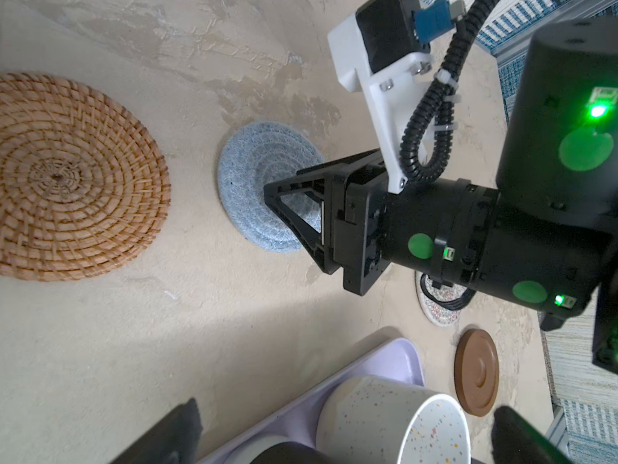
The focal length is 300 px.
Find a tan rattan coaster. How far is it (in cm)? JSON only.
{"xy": [51, 179], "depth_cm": 16.5}
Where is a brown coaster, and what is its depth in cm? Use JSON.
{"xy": [476, 359], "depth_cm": 42.8}
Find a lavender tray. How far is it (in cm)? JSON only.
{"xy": [393, 361], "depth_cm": 32.1}
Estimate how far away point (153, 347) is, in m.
0.190
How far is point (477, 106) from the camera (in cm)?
53.9
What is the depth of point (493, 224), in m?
0.153
